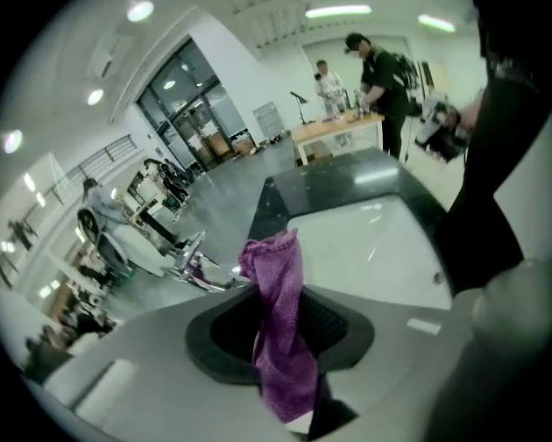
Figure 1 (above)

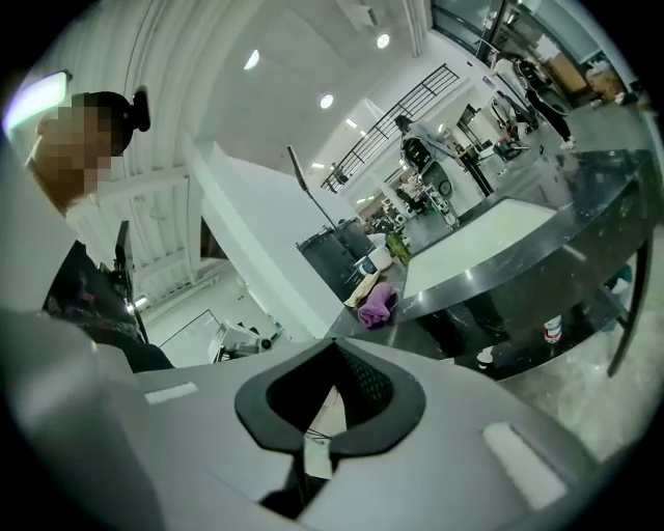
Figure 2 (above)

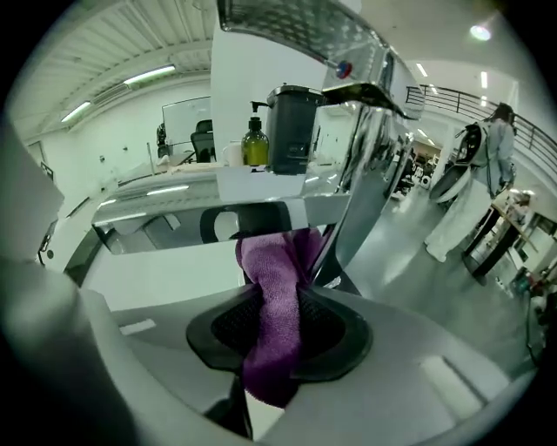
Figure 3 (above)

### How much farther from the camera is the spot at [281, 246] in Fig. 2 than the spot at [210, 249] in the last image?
0.878 m

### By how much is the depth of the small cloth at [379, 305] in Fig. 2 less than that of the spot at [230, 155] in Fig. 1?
3.904 m

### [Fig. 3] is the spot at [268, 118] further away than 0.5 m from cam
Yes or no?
yes

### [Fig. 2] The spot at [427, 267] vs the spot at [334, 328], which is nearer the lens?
the spot at [427, 267]

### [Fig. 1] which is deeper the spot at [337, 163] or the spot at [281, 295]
the spot at [337, 163]

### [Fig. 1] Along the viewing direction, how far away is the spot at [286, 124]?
3.362 m

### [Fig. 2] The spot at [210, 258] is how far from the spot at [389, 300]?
3.552 m

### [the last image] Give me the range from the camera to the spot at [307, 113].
0.855 m

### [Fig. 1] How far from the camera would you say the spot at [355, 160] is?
0.415 m

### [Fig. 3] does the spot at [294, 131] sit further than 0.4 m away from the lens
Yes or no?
yes

